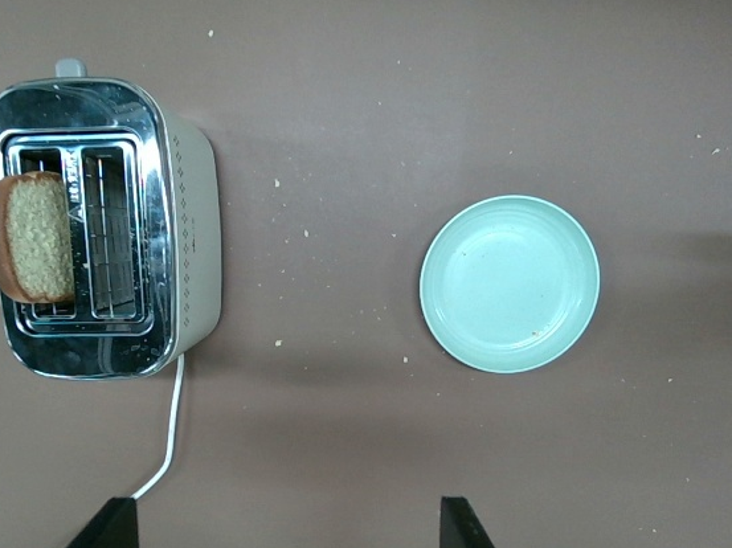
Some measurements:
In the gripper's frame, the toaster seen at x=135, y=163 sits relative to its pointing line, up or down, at 0.160 meters up.
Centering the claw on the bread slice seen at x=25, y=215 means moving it 0.219 meters to the left and 0.118 meters up.
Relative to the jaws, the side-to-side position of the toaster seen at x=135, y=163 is 0.139 meters to the left.
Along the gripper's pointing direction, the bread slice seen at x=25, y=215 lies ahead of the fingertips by 0.239 meters.
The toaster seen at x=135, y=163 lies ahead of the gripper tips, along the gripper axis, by 0.256 meters.
